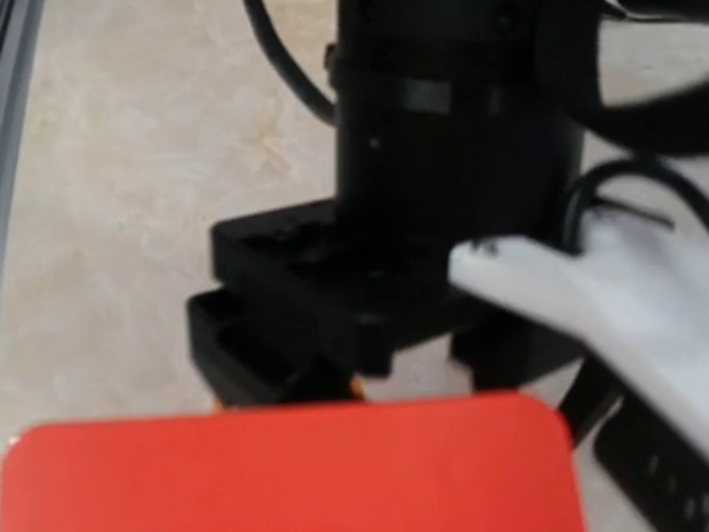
<question>Work out how far the surface at (341,178) is from the camera's viewpoint.</question>
<answer>0.180 m</answer>
<question>The surface at (171,196) and the surface at (342,47): which one is nearer to the camera?</question>
<answer>The surface at (342,47)</answer>
<question>distance camera the surface at (123,123)</question>
<answer>0.368 m</answer>
<question>The surface at (33,218) — depth?</question>
<answer>0.328 m</answer>
<question>The surface at (342,47) to the surface at (341,178), how far?</question>
<answer>0.029 m</answer>
<question>Tell me how far into the scene the surface at (154,200) sits, measured from the camera.</question>
<answer>0.339 m</answer>
